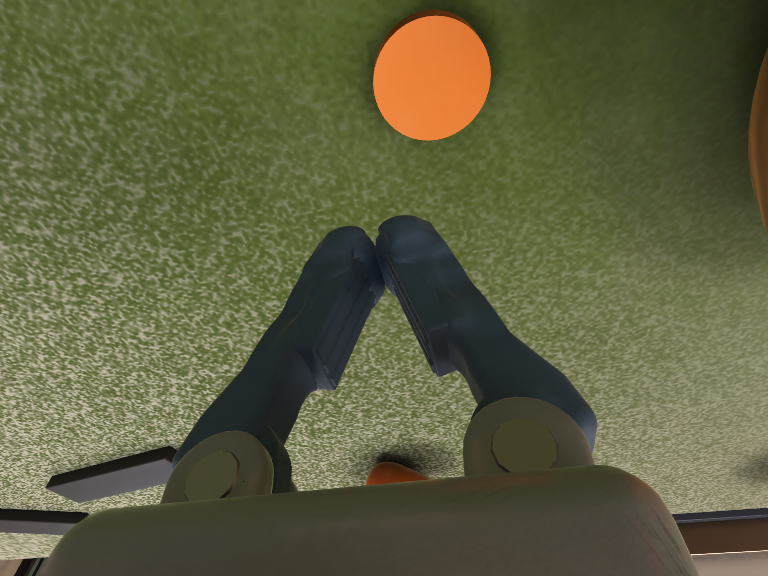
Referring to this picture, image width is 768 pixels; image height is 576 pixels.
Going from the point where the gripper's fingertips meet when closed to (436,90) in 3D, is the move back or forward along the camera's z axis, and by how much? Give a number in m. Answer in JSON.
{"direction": "forward", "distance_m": 0.086}

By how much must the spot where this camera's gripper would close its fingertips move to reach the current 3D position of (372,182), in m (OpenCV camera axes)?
(-0.006, -0.053, 0.135)

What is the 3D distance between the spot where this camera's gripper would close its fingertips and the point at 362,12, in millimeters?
140

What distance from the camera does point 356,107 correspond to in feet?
0.748

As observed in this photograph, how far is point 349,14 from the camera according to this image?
0.655 feet

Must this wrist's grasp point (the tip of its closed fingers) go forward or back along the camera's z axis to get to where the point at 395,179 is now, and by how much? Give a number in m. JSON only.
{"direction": "forward", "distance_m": 0.133}

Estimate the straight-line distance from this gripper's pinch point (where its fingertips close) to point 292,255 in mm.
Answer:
184

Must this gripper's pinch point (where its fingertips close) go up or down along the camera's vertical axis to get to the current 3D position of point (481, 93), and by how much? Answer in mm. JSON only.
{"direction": "up", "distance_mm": 84}

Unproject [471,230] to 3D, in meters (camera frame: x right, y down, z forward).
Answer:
(0.057, -0.037, 0.280)

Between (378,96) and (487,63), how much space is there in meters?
0.053

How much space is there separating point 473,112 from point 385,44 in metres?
0.054

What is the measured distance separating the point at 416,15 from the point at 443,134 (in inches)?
2.15

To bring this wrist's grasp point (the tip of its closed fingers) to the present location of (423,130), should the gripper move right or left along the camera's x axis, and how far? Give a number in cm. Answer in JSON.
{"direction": "right", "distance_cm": 2.1}

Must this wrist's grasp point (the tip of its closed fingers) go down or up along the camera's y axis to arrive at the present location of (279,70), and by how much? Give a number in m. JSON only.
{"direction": "up", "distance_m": 0.099}

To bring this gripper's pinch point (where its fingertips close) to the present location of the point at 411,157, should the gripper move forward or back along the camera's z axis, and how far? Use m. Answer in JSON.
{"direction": "forward", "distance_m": 0.124}

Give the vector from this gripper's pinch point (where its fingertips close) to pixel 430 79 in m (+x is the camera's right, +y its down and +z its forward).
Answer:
(0.023, -0.089, 0.083)

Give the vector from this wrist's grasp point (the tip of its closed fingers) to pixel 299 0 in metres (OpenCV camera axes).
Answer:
(-0.038, -0.121, 0.074)

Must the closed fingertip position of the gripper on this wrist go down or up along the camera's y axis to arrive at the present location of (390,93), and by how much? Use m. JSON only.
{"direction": "up", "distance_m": 0.084}

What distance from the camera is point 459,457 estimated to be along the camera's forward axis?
48.6cm

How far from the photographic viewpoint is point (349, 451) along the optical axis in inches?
18.88
